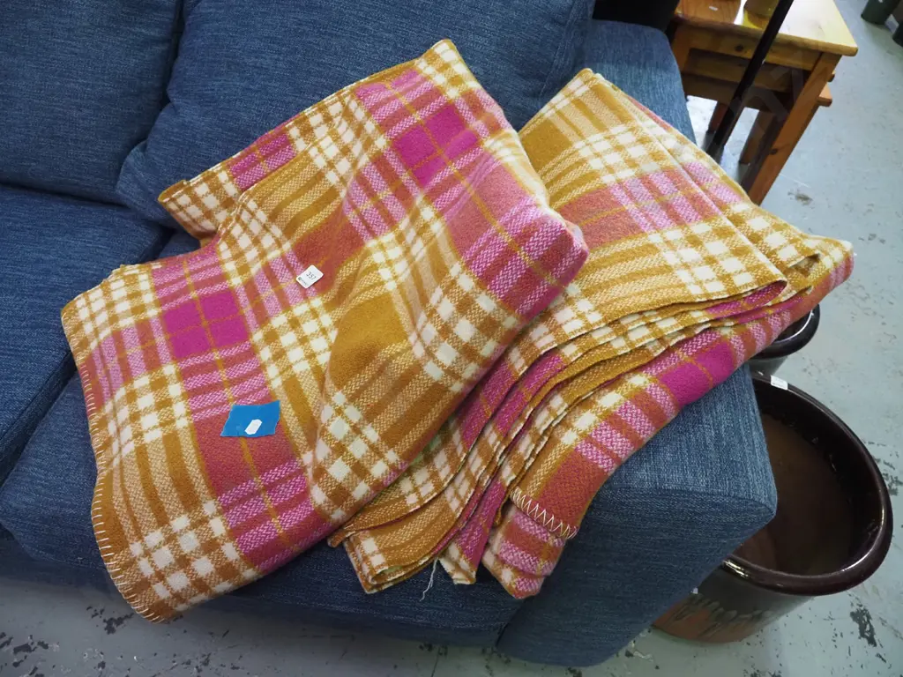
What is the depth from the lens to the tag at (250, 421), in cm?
92.4
